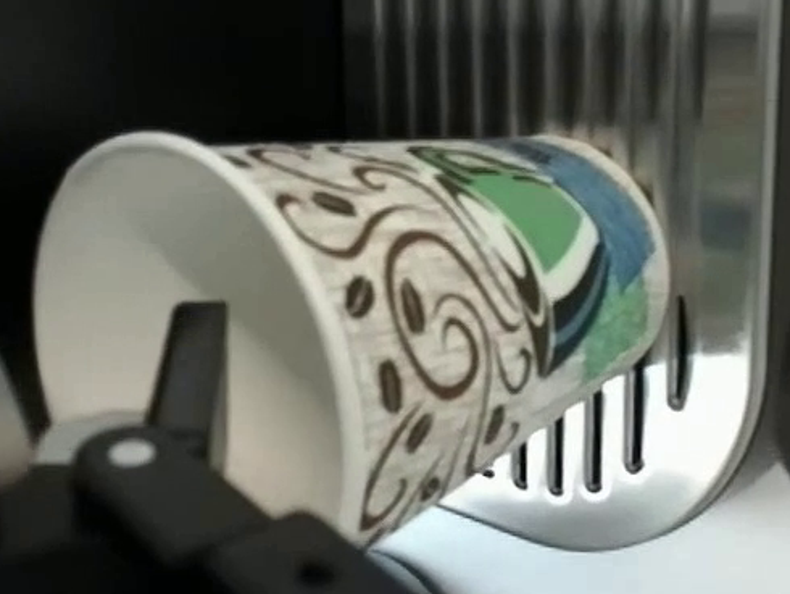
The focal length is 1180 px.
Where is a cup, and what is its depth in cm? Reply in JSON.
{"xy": [439, 294], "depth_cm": 19.6}
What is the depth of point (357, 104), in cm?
31.4
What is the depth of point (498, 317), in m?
0.21
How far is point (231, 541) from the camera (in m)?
0.10
